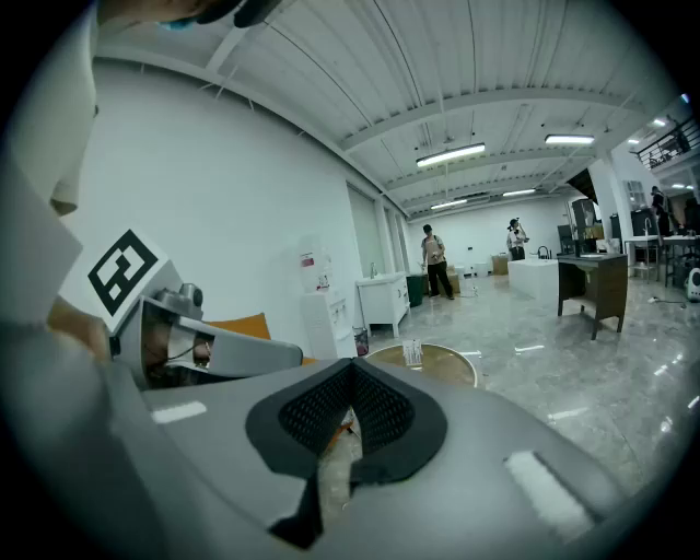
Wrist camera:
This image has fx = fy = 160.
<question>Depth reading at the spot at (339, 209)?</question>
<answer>6.9 feet</answer>
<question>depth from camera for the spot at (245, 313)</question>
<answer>3.2 feet</answer>
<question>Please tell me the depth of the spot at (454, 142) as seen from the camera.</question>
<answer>6.9 feet</answer>
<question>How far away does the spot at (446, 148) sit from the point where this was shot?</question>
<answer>7.5 feet</answer>
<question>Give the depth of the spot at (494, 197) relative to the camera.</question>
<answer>13.0 feet</answer>
